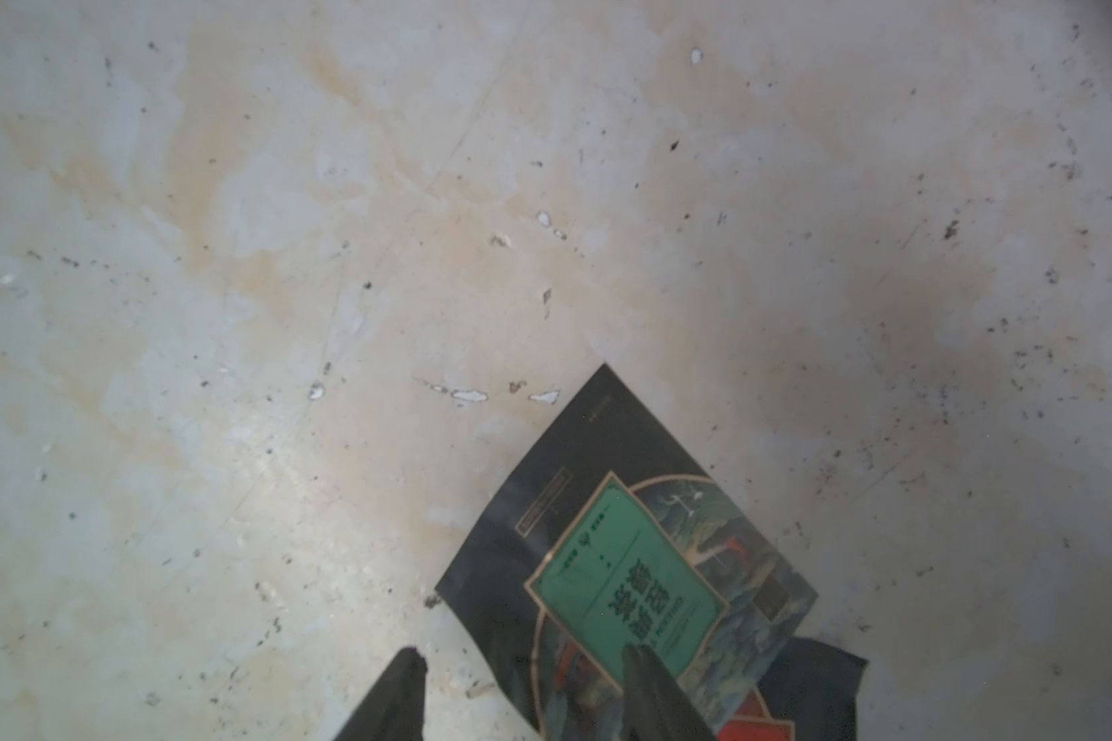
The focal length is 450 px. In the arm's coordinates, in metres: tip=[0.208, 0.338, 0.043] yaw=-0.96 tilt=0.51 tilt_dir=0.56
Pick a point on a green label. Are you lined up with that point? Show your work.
Green label: pixel (618, 585)
Where the gripper would land: (527, 611)
Offset right in the image: about 0.024 m
Offset up in the image: about 0.006 m
Image right, in the arm's axes = (cos(yaw), sin(yaw)) = (cos(-0.96), sin(-0.96)) = (0.574, -0.819)
Image up, in the arm's axes = (-sin(yaw), cos(yaw)) = (0.819, 0.574)
Move = offset right * image right + offset up * image up = 0.024 * (0.574, -0.819) + 0.006 * (0.819, 0.574) = (0.019, -0.016) m
Target = tip + move = (0.208, 0.338) + (0.019, -0.016) = (0.227, 0.322) m
Length of the move = sqrt(0.019^2 + (-0.016)^2) = 0.025 m
Lined up (within 0.02 m)? 0.025 >= 0.02, so no
